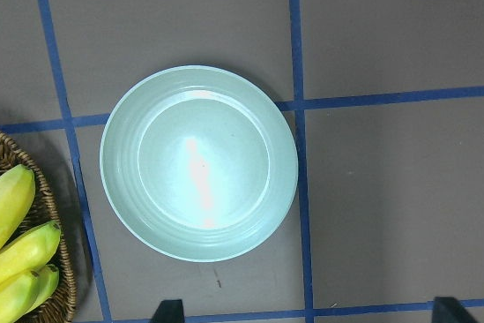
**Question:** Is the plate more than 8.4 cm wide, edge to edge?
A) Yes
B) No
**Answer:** A) Yes

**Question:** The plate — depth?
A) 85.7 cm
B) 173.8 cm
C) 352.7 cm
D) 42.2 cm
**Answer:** D) 42.2 cm

